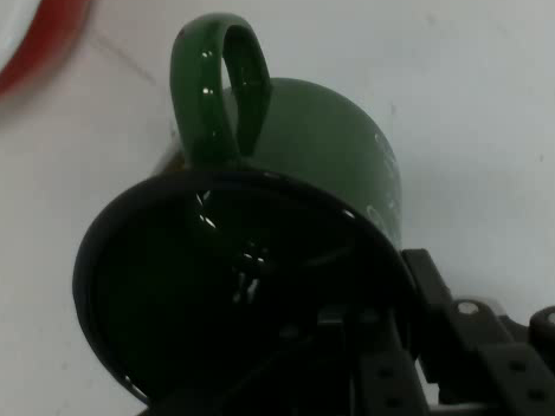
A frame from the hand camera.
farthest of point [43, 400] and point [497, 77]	Point [43, 400].
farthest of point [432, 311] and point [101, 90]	Point [101, 90].
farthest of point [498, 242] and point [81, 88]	Point [81, 88].
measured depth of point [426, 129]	11.7 inches.
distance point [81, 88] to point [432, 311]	9.6 inches.
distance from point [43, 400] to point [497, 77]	10.2 inches.
